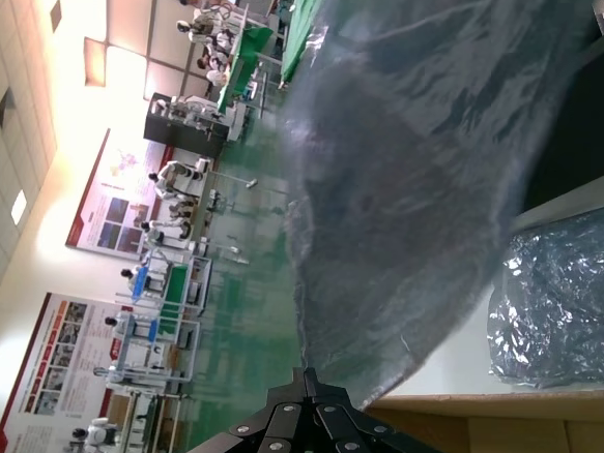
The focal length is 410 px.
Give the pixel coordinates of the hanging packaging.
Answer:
(416,173)

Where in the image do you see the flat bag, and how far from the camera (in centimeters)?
[562, 298], 40.2 centimeters

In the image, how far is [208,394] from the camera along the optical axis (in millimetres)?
4947

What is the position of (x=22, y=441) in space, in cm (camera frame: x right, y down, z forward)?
(-436.8, 335.7, 609.5)

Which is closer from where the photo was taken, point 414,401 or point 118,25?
point 414,401

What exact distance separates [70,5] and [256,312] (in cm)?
640.2

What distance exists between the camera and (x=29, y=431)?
20.232 feet

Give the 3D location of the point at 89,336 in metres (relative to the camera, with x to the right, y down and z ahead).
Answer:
(-3.702, 1.923, 6.900)

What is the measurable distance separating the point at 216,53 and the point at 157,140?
280.7 cm

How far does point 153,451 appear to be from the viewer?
214.40 inches

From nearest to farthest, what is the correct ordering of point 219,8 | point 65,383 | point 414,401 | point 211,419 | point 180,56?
point 414,401, point 211,419, point 219,8, point 65,383, point 180,56

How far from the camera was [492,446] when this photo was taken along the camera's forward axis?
43.6 cm

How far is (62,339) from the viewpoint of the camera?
22.031 feet

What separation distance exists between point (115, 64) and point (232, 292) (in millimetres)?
5859

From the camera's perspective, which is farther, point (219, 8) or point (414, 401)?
point (219, 8)

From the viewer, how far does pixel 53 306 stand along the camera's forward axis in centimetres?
680.0

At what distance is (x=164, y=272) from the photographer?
6.669 metres

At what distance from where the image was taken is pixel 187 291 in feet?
21.081

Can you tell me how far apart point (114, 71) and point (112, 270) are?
4103 millimetres
